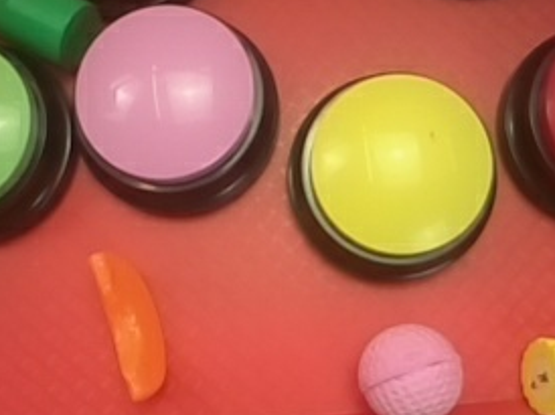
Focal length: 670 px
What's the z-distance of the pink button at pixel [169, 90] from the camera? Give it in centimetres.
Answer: approx. 26.0 cm
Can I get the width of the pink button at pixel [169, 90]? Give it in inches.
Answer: approx. 2.8 in
